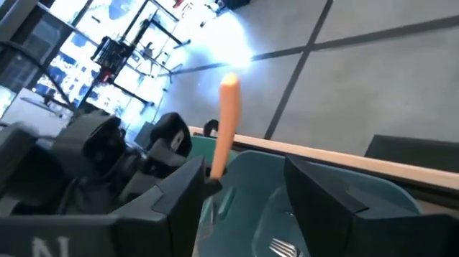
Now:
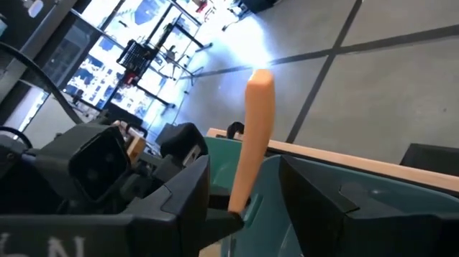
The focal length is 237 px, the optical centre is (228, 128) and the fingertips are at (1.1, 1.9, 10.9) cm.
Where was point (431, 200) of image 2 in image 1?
[378, 187]
